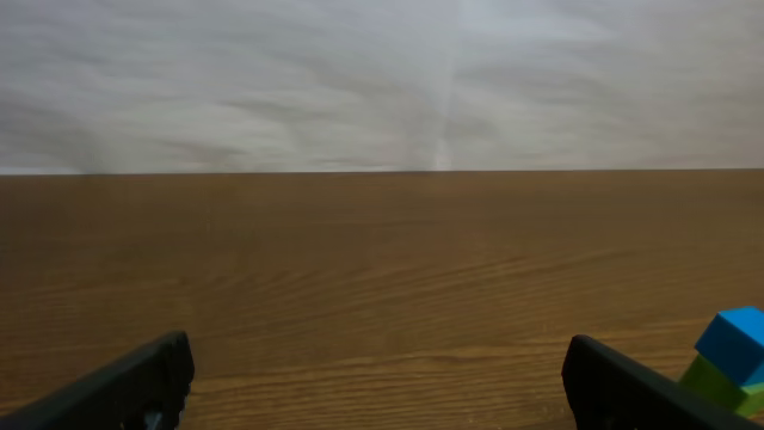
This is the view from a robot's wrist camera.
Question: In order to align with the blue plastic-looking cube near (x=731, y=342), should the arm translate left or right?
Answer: right

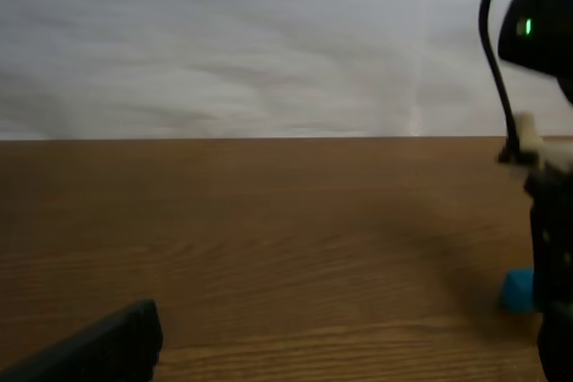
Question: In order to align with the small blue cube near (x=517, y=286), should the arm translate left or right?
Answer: right

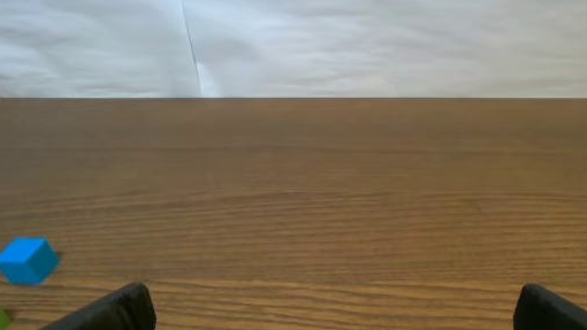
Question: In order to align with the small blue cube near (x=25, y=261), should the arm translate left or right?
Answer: left

